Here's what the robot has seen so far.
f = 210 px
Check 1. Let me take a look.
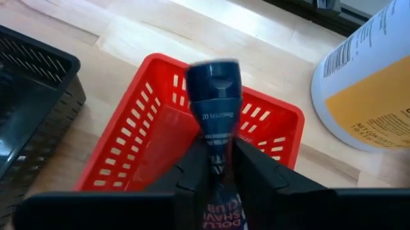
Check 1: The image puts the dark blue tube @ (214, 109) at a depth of 90 millimetres.
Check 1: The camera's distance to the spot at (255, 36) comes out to 219 millimetres.
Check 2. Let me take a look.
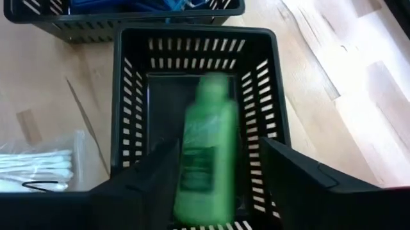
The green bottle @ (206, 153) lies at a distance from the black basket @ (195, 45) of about 79 millimetres.
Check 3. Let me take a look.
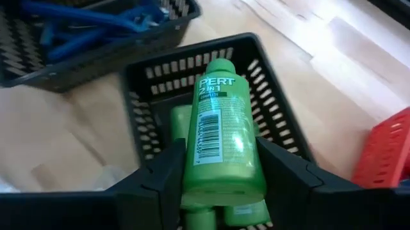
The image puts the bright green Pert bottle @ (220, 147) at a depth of 90 millimetres.
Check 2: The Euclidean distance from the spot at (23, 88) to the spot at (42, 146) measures 51 millimetres.
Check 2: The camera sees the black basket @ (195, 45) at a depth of 154 millimetres.
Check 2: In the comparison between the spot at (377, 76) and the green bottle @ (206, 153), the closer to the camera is the green bottle @ (206, 153).
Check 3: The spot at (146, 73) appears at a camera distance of 160 millimetres.
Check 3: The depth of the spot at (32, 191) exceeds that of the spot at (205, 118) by 68 millimetres.
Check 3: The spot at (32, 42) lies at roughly 189 millimetres from the camera.
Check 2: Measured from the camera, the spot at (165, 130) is 174 millimetres away.
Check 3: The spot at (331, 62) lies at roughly 232 millimetres from the camera.
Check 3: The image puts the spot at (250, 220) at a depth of 148 millimetres.
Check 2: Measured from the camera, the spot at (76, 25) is 141 millimetres away.
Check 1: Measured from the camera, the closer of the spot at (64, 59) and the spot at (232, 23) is the spot at (64, 59).
